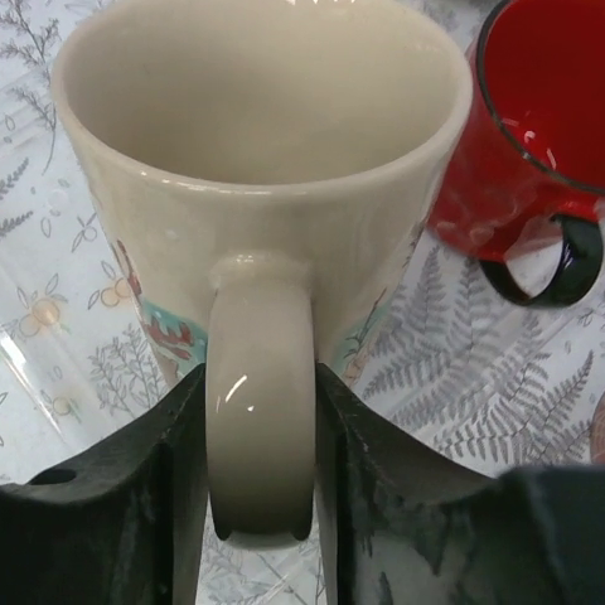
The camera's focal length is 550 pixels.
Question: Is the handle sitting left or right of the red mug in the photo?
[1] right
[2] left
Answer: 2

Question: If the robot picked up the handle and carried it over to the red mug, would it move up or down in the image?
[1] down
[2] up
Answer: 2

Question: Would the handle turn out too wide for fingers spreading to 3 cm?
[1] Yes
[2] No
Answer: 2

